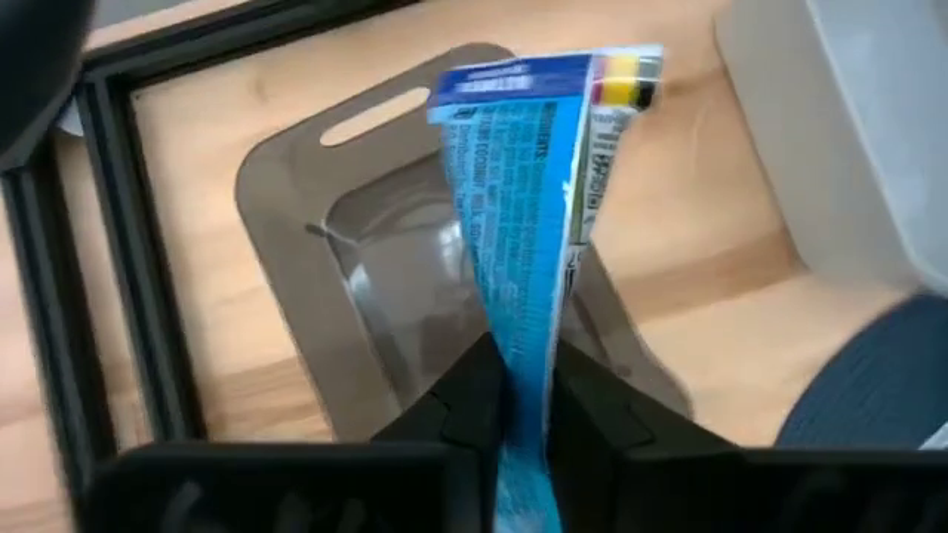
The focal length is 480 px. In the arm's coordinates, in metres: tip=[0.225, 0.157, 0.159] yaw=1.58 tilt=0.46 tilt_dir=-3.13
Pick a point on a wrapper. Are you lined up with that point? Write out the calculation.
Wrapper: pixel (522, 356)
Where the gripper would land: (496, 336)
Error right in the image: about -0.002 m
Error up in the image: about 0.001 m
Image right, in the arm's axes = (cos(yaw), sin(yaw)) = (cos(1.58), sin(1.58)) = (-0.009, 1.000)
Image up, in the arm's axes = (-sin(yaw), cos(yaw)) = (-1.000, -0.009)
Move = error right * image right + error up * image up = -0.002 * (-0.009, 1.000) + 0.001 * (-1.000, -0.009) = (-0.001, -0.002) m
Target = tip + move = (0.225, 0.157) + (-0.001, -0.002) = (0.224, 0.155) m
Length of the move = sqrt((-0.001)^2 + (-0.002)^2) = 0.002 m
Lined up (within 0.02 m)? 0.002 < 0.02, so yes
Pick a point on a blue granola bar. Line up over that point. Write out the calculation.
Blue granola bar: pixel (532, 209)
Where the gripper would land: (496, 336)
Error right in the image: about -0.001 m
Error up in the image: about 0.026 m
Image right, in the arm's axes = (cos(yaw), sin(yaw)) = (cos(1.58), sin(1.58)) = (-0.009, 1.000)
Image up, in the arm's axes = (-sin(yaw), cos(yaw)) = (-1.000, -0.009)
Move = error right * image right + error up * image up = -0.001 * (-0.009, 1.000) + 0.026 * (-1.000, -0.009) = (-0.026, -0.001) m
Target = tip + move = (0.225, 0.157) + (-0.026, -0.001) = (0.199, 0.156) m
Length of the move = sqrt((-0.026)^2 + (-0.001)^2) = 0.026 m
Lined up before moving (within 0.02 m)? 0.026 >= 0.02, so no
